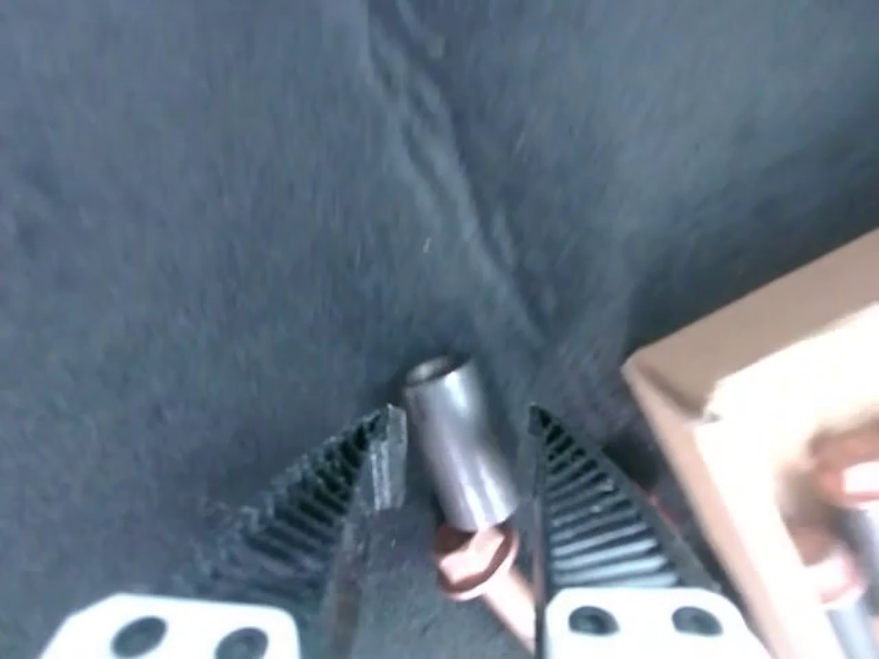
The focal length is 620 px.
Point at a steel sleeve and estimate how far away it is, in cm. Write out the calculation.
Pixel: (460, 460)
Endpoints: (431, 360), (487, 528)
Apparent span = sqrt((487 - 431)**2 + (528 - 360)**2) = 177 px
True span ~ 3.9 cm
Depth = focal length * true span / apparent span = 620 * 3.9 / 177 = 13.7 cm
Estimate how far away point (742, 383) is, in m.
0.110
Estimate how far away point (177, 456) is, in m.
0.142
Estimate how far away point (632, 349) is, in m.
0.144
